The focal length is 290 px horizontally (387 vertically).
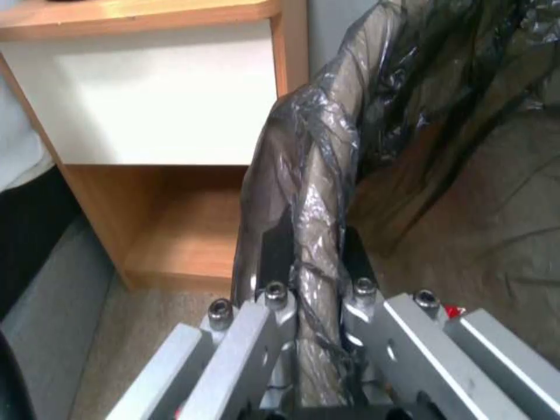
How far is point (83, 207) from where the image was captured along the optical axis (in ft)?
1.715

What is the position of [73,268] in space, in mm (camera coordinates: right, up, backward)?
(-400, -82, -548)

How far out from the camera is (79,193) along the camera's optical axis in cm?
50.7

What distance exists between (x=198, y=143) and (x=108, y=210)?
295 millimetres

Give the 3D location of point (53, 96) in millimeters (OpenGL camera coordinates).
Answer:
(-319, 123, -398)

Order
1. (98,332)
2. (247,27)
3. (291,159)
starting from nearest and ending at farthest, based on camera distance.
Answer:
(291,159) → (247,27) → (98,332)

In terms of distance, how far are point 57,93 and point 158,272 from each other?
12.16 inches

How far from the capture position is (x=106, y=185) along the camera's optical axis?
1.826 feet

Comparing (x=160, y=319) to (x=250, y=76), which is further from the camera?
(x=160, y=319)

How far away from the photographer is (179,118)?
1.243ft

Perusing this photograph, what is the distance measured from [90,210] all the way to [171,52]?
33.4cm

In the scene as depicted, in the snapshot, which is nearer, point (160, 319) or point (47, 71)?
point (47, 71)

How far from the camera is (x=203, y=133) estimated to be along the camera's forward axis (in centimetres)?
38.6

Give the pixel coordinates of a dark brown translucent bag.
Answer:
(315, 175)

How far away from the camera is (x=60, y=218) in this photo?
0.511 m

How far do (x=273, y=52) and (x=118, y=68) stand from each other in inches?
7.86

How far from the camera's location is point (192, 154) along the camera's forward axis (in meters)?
0.409

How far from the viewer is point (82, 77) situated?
1.218 ft
